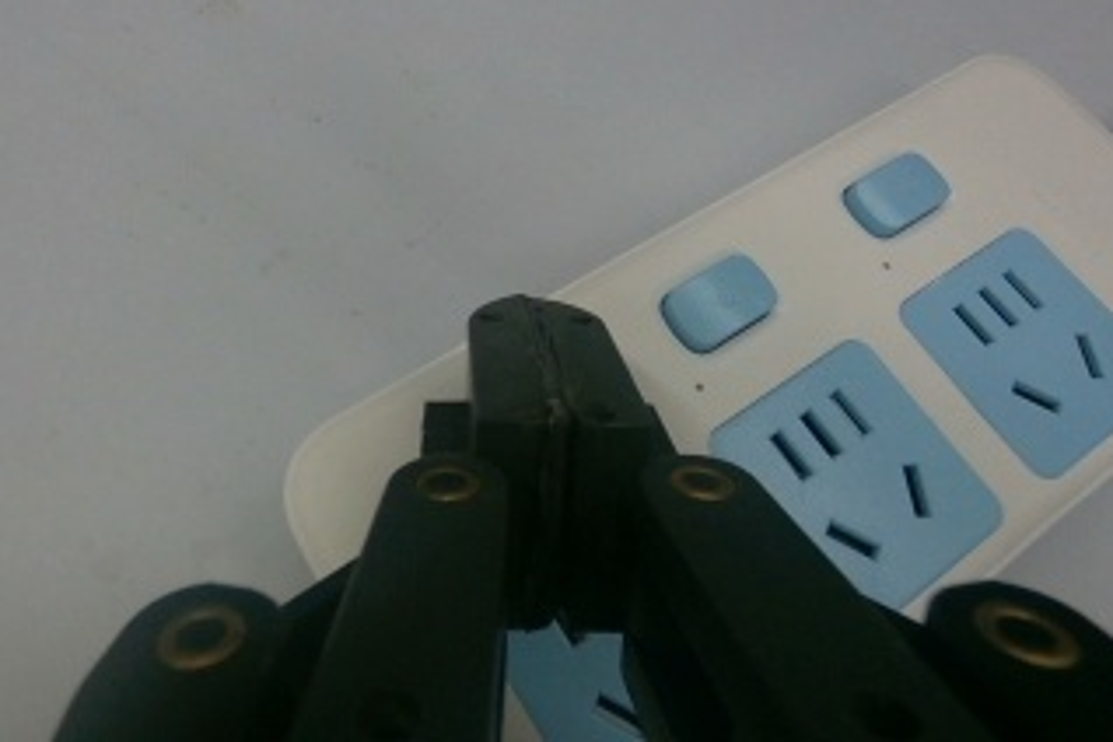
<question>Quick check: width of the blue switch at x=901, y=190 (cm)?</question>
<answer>1.1cm</answer>
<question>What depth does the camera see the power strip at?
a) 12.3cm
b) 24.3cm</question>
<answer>a</answer>
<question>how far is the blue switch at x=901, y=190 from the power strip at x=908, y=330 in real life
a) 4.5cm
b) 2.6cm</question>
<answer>b</answer>
